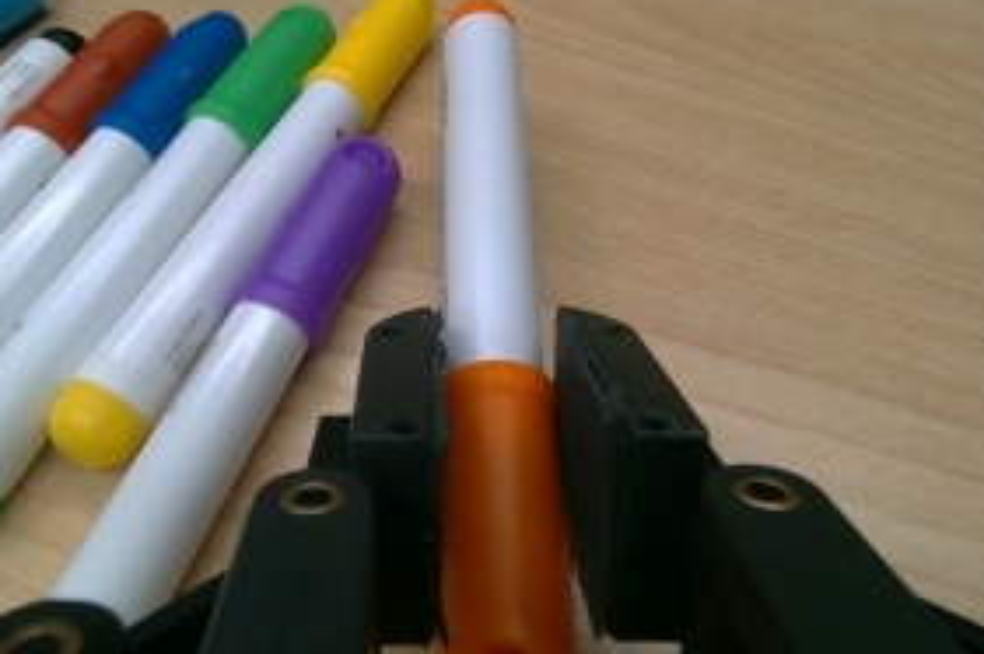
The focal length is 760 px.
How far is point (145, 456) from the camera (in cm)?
11.8
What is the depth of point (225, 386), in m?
0.123
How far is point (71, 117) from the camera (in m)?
0.155
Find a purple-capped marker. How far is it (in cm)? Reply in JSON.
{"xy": [138, 550], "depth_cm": 10.8}
